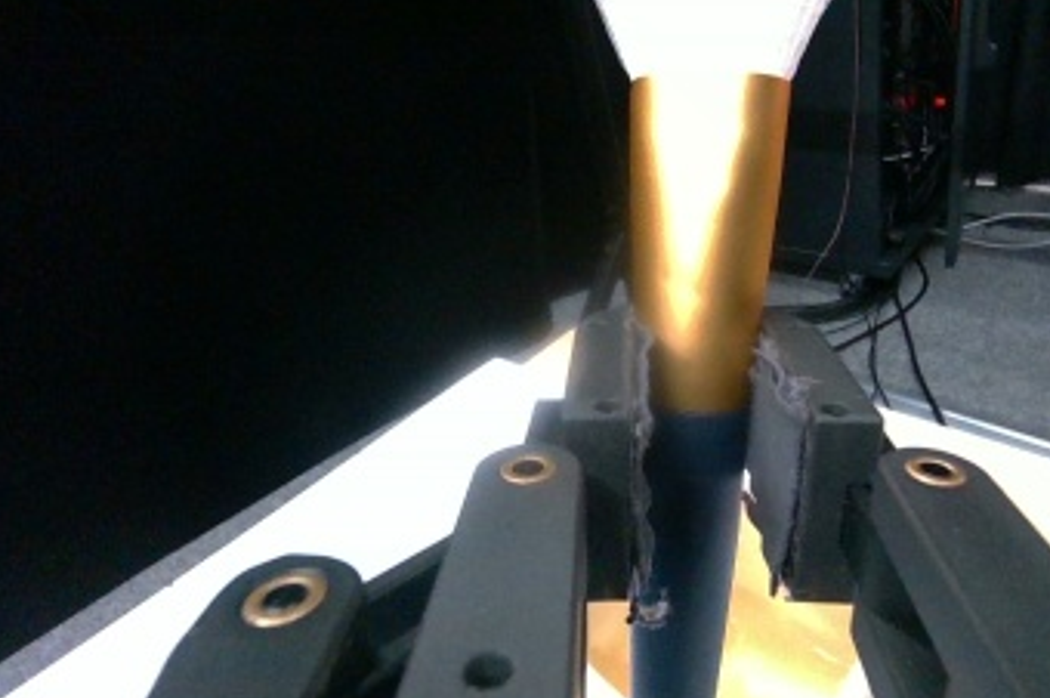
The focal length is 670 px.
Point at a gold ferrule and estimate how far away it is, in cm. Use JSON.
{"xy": [705, 118], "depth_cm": 8.4}
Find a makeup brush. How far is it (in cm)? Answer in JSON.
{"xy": [711, 23], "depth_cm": 8.1}
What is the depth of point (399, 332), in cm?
82.6
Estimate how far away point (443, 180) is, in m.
0.863
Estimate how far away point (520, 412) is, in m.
0.456
